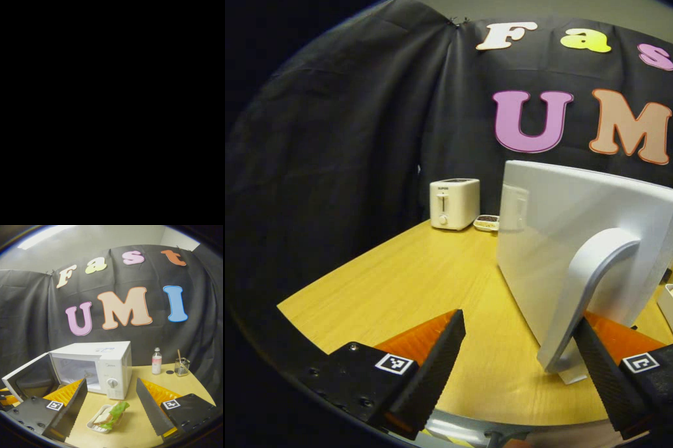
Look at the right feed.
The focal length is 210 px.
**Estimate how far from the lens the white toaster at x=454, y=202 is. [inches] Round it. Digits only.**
25

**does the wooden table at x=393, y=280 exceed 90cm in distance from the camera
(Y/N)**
N.

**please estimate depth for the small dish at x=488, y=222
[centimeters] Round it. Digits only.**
72

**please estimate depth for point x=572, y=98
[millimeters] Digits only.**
518

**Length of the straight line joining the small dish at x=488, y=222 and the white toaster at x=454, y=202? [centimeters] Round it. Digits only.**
16

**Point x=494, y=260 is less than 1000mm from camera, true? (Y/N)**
Y.

